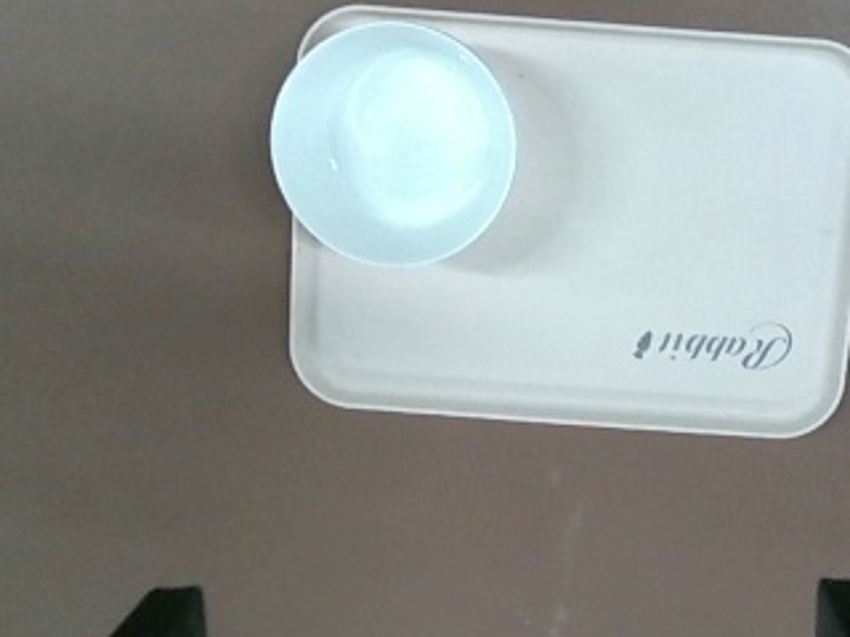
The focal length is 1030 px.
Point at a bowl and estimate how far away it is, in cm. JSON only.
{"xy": [394, 139], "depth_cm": 54.1}
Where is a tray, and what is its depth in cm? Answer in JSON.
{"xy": [657, 229], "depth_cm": 56.2}
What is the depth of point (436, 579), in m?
0.60
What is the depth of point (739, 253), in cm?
56.4
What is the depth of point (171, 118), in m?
0.56
